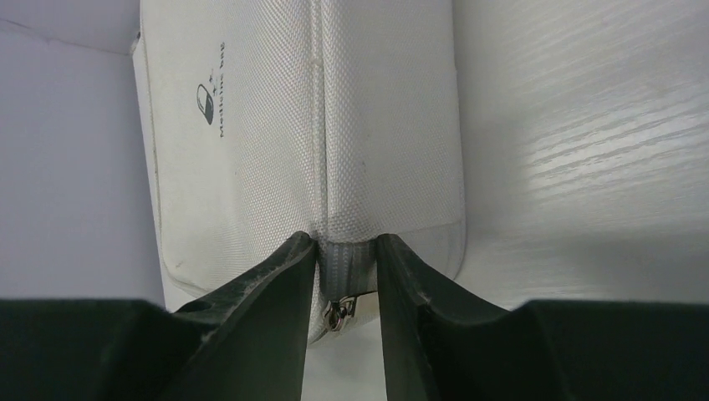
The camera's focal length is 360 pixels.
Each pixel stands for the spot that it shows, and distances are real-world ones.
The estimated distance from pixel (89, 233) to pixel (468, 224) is 725 mm.
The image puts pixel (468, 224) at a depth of 190 mm.
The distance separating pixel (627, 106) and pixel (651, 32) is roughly 27 mm.
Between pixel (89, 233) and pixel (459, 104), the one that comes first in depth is pixel (459, 104).
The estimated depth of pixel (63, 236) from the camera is 629 mm.
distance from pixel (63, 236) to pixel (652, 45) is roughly 814 mm
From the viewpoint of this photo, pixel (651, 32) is 132 mm away.
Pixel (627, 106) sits 139 mm from the camera.
